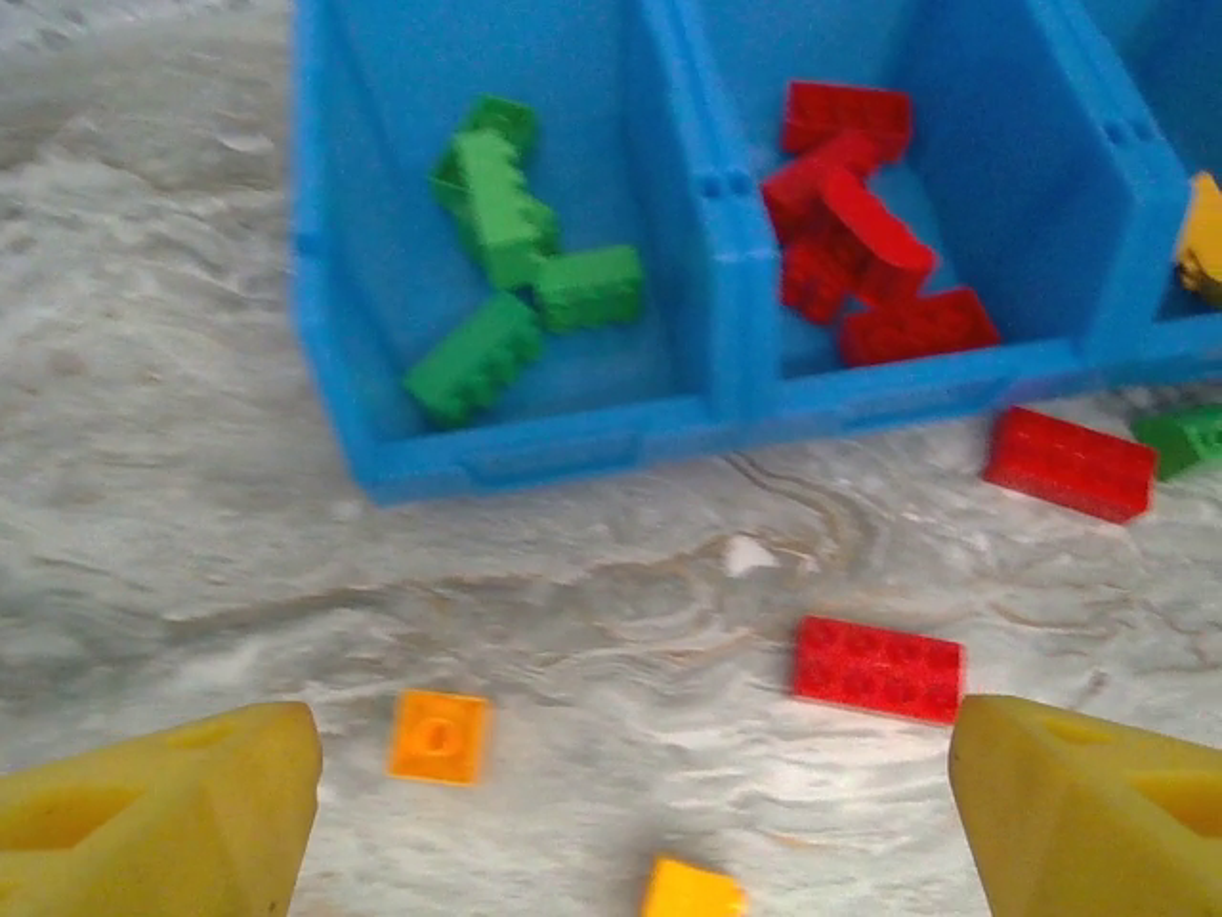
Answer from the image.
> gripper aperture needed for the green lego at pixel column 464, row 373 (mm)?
34
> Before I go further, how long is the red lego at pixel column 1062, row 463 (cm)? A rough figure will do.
7
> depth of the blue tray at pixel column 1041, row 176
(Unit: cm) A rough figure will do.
31
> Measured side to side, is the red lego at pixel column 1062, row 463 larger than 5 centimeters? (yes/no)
no
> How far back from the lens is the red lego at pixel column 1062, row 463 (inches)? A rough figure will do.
13
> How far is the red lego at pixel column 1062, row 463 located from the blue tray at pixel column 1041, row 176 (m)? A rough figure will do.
0.12
